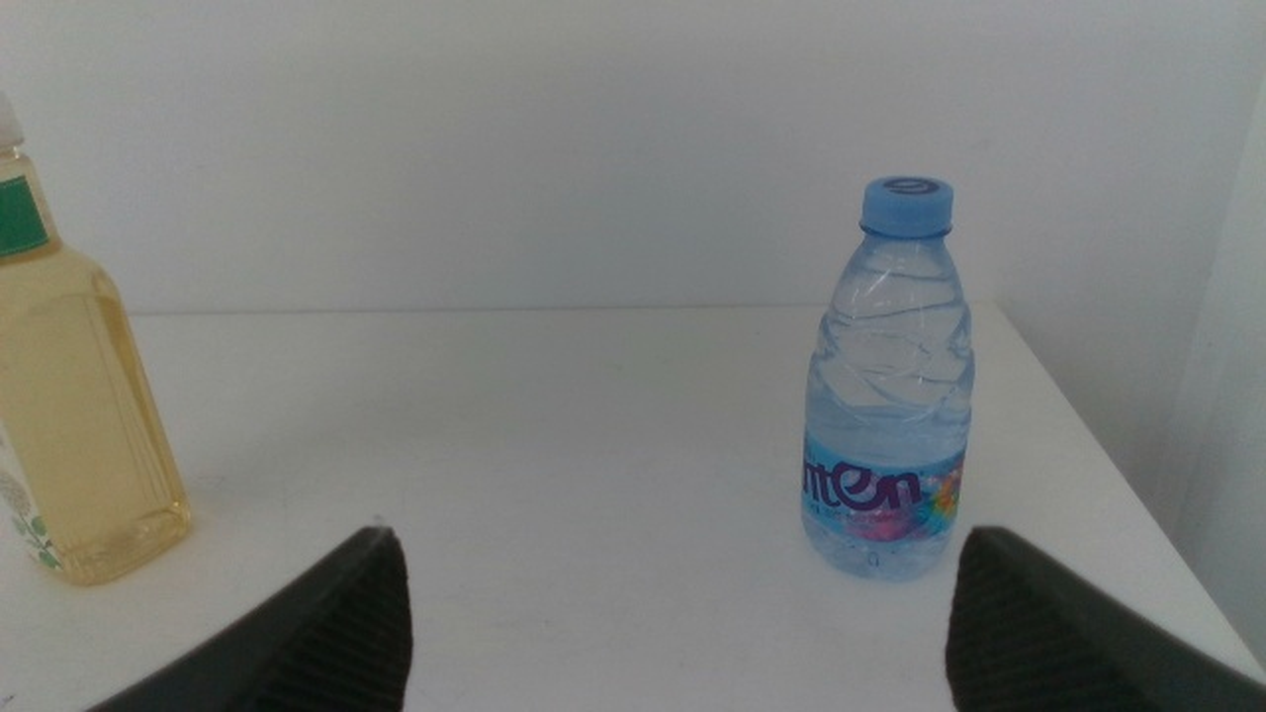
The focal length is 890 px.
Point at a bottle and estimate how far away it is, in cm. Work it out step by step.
Location: (895, 362)
Opposite edges: (874, 577), (906, 176)
Span in pixels = √((906 − 874)² + (577 − 176)²) = 402 px
True span ≈ 16.3 cm
Distance = focal length × true span / span in pixels = 890 × 16.3 / 402 = 36.1 cm
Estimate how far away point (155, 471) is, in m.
0.401
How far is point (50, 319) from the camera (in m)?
0.349
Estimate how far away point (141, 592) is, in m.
0.387
